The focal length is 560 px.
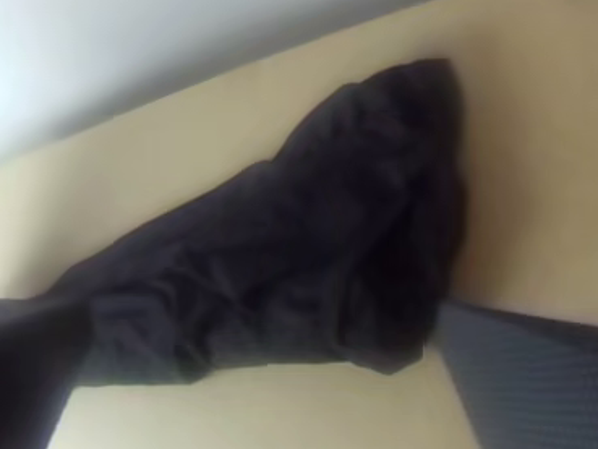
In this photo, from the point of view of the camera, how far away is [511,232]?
318mm

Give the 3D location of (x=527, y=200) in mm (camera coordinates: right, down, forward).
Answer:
(138, -13, 316)

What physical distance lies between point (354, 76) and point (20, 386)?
0.386 metres

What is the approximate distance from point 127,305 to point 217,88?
222 mm

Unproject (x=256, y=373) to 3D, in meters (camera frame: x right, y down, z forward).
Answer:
(-0.029, 0.108, 0.391)

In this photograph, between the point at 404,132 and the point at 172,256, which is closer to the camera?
the point at 404,132

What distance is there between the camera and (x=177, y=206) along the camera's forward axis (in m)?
0.488

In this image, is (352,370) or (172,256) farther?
(172,256)

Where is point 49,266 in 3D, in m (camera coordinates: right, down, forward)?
(-0.291, 0.054, 0.607)

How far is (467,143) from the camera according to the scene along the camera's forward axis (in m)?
0.352

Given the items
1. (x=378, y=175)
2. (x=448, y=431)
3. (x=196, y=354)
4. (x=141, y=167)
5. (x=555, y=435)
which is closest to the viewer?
(x=555, y=435)

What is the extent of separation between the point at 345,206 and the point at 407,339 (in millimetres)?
94

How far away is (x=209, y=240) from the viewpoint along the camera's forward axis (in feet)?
1.418

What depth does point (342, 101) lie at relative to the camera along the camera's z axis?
39.4 centimetres

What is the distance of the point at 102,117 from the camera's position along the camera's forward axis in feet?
2.850

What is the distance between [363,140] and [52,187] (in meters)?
0.458

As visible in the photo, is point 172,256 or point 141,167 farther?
point 141,167

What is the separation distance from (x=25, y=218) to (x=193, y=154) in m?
0.322

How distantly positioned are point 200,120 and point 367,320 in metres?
0.288

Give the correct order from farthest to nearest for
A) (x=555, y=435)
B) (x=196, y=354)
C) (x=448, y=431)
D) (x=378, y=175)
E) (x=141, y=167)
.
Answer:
(x=141, y=167), (x=196, y=354), (x=378, y=175), (x=448, y=431), (x=555, y=435)

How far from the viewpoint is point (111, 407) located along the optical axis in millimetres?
469

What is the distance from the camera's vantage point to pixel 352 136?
0.378 metres

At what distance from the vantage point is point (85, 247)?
0.571 meters
